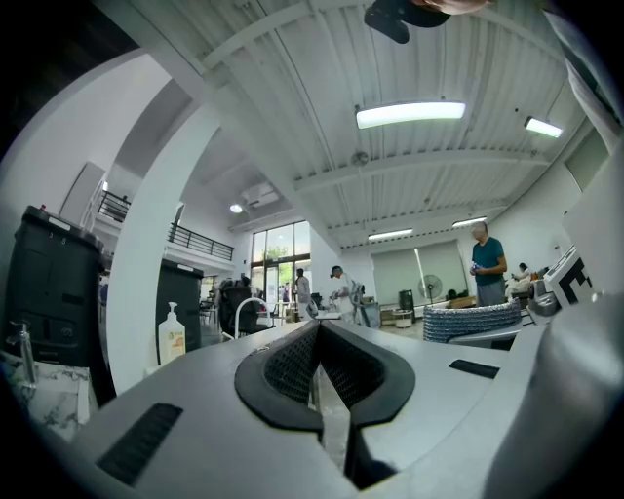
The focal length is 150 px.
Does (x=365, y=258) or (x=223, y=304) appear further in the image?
(x=365, y=258)

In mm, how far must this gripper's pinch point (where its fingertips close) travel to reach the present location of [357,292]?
2475

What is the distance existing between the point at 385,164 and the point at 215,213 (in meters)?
6.44

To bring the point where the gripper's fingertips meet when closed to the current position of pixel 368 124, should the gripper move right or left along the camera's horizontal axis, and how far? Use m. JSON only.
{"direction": "right", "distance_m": 0.480}

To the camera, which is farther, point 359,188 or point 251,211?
point 251,211

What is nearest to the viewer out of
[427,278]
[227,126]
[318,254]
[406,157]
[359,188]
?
[227,126]

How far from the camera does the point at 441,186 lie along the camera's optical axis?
2.27m

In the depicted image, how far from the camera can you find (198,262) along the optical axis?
4.85 metres

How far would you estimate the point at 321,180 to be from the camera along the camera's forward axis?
2.07 m

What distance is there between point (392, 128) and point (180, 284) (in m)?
2.55

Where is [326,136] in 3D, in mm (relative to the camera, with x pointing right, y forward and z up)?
(129, 1517, 1328)

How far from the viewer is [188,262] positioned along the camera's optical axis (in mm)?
4630

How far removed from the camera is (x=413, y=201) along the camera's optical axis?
2.79 m

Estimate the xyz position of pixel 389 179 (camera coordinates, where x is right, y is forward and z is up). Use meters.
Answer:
(1.256, 2.220, 1.157)

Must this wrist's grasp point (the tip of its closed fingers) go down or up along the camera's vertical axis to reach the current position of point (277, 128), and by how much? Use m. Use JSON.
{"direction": "up", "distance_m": 1.404}

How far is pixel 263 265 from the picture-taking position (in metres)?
5.88

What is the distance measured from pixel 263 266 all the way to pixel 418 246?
19.261 ft

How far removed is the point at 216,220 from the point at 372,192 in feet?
20.15

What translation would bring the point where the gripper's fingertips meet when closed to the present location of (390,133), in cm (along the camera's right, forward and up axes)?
(91.4, 131.4, 146.7)

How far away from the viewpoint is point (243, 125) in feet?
3.67

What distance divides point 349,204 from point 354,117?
5.690 ft

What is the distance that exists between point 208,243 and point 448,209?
322.30 inches

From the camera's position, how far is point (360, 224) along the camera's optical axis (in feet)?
12.00

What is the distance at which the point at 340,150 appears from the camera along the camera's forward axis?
1708 millimetres

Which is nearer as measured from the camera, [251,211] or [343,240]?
[343,240]

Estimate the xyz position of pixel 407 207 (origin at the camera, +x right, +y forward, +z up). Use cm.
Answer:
(209.5, 299.8, 93.6)

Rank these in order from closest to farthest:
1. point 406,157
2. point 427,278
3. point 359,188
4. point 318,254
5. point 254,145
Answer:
point 254,145, point 406,157, point 359,188, point 427,278, point 318,254
